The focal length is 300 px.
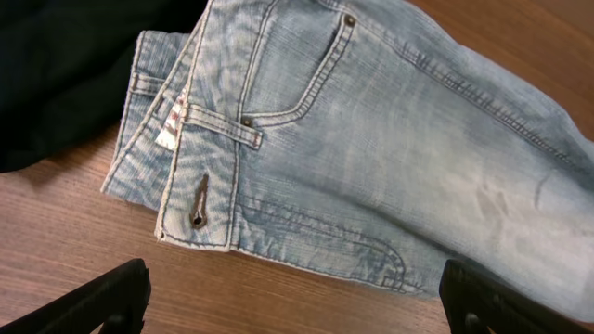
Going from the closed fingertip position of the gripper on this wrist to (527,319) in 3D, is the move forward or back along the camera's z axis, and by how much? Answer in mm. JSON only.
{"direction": "back", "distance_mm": 34}

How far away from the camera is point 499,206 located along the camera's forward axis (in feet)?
0.919

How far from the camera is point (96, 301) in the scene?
7.1 cm

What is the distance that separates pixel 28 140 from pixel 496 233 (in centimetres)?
35.9

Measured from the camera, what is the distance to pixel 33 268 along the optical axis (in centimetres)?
18.1

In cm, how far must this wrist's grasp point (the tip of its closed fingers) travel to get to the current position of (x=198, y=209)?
9.3

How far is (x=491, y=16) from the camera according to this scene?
35.0 cm

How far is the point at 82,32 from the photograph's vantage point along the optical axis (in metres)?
0.181

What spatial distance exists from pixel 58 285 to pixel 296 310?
0.153m

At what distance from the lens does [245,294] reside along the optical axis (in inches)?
8.30

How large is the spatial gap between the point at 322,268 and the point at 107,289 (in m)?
0.168

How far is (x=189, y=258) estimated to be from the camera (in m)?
0.206

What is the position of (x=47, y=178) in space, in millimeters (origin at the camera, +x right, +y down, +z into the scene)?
(-161, 7, 192)

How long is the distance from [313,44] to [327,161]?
3.34 inches

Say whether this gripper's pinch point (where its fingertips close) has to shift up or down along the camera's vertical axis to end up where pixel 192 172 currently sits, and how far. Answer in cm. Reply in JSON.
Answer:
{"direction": "up", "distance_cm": 3.1}

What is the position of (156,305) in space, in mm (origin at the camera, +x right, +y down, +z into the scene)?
(-92, 90, 194)

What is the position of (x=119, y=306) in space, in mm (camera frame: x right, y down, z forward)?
(-48, 37, 80)

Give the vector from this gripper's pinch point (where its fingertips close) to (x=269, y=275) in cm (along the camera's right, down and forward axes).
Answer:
(-1.9, 4.4, 12.3)

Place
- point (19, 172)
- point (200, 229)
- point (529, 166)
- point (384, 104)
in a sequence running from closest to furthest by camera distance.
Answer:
point (200, 229), point (19, 172), point (384, 104), point (529, 166)

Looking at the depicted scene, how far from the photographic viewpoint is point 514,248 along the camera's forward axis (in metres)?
0.277

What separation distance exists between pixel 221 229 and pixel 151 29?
142 millimetres

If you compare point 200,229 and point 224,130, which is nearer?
point 200,229

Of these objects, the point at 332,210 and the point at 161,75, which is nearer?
the point at 161,75

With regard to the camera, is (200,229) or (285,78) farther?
(285,78)

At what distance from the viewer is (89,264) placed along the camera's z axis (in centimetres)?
18.9

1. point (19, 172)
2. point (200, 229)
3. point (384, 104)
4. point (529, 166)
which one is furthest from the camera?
point (529, 166)

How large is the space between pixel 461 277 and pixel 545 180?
0.296 metres
